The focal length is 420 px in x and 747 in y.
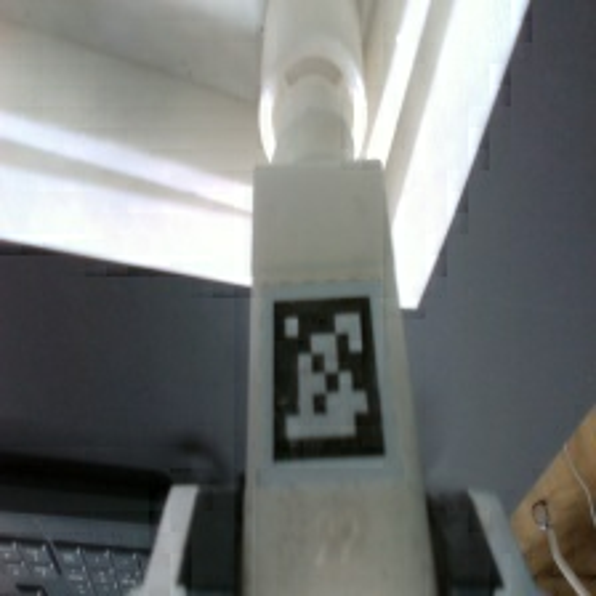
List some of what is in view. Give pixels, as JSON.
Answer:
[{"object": "leg", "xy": [331, 294]}]

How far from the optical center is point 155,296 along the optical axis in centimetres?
20.6

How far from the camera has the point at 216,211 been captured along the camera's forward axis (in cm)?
14.2

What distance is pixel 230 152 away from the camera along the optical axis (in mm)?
145

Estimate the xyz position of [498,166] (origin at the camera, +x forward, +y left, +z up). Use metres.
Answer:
(0.176, -0.082, 0.030)

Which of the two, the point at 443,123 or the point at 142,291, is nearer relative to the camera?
the point at 443,123

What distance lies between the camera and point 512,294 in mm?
211

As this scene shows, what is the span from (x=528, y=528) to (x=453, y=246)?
96.13 inches

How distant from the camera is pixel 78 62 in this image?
0.145 meters

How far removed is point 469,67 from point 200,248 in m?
0.092

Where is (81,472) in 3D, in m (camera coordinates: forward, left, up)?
(0.280, 0.147, -0.067)

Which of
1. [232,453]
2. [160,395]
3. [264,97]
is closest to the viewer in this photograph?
[264,97]

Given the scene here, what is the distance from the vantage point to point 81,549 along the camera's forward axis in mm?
293

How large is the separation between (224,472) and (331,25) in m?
0.207

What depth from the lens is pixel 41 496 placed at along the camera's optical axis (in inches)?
10.71

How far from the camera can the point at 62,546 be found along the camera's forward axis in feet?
0.952

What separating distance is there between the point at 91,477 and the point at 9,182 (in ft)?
0.576
